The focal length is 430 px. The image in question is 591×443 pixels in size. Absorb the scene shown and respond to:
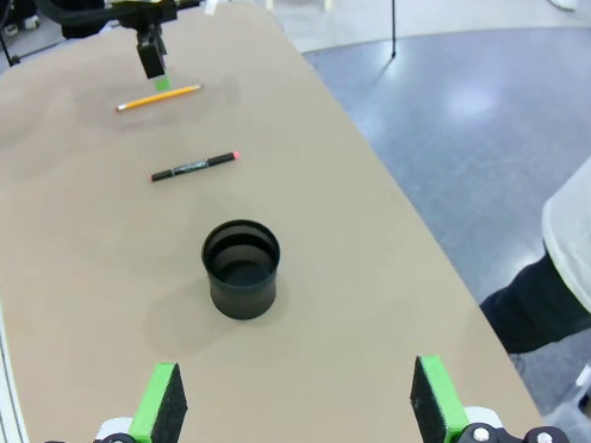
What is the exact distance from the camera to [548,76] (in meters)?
2.595

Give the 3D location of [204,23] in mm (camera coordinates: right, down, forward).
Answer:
(-193, -429, 849)

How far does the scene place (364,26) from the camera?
101.89 inches

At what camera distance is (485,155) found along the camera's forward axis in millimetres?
2053

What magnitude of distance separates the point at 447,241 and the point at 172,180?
1396 millimetres

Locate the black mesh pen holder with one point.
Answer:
(241, 268)

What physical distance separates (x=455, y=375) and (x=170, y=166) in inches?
19.57

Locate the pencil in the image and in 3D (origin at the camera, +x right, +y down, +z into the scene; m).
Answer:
(157,97), at (-0.237, -0.219, 0.705)

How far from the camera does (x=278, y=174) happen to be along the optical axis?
63.8 cm

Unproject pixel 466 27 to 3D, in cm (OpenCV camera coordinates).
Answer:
(124.2, -142.8, 277.3)

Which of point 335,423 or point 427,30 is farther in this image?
point 427,30

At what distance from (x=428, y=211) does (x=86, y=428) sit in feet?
5.381

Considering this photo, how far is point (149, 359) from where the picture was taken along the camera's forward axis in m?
0.474

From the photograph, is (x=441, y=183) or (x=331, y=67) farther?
(x=331, y=67)

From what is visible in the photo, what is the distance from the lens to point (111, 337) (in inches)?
19.00

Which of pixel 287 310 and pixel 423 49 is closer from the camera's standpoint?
pixel 287 310

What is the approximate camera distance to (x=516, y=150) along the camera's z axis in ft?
6.925

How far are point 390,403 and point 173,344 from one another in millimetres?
268

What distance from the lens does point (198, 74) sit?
2.462 feet
